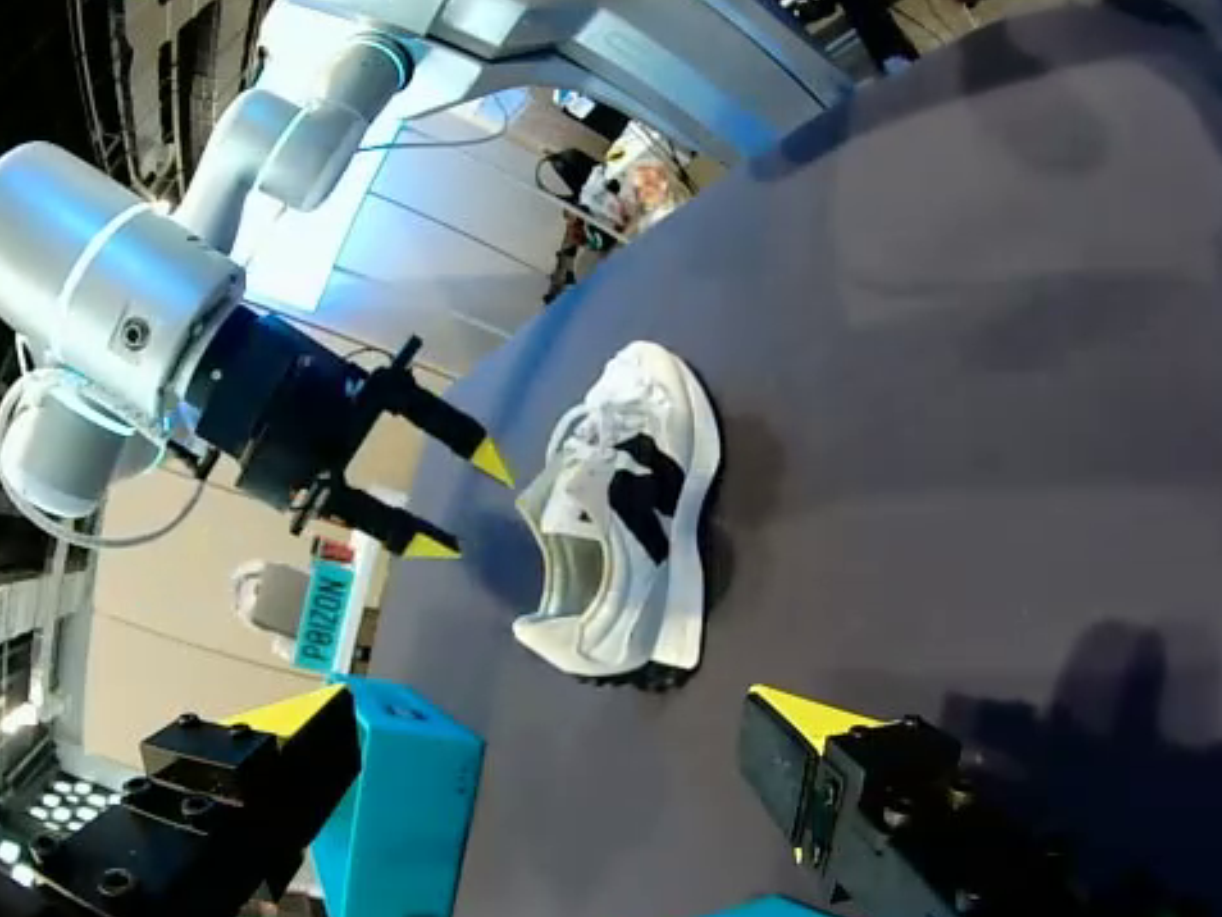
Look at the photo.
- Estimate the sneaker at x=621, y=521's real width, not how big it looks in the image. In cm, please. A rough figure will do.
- About 14 centimeters.
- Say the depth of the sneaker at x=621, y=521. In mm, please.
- Looks like 361 millimeters.
